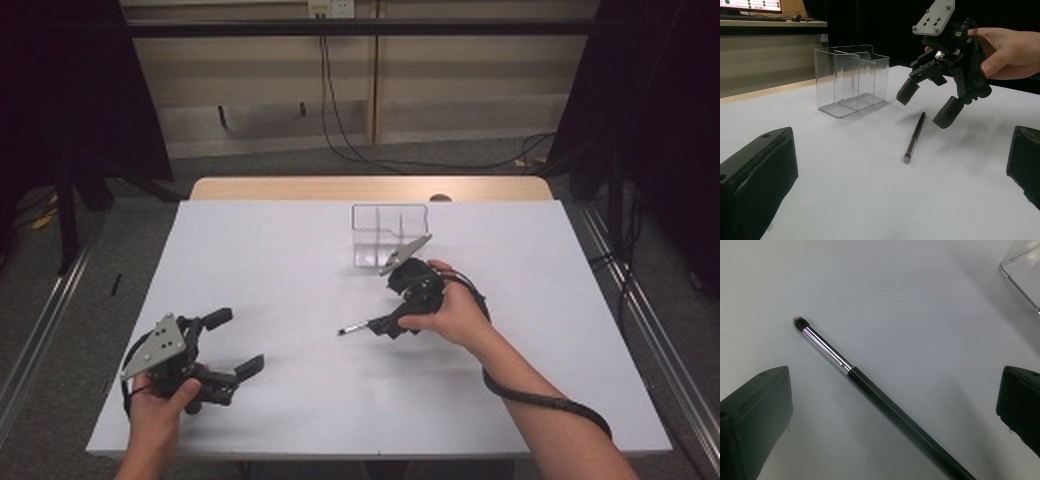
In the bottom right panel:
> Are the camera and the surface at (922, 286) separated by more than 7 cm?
yes
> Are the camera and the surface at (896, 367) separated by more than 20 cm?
no
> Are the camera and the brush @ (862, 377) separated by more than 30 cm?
no
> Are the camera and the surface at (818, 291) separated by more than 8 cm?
yes
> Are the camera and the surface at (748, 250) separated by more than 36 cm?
no
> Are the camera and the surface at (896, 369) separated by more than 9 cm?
yes
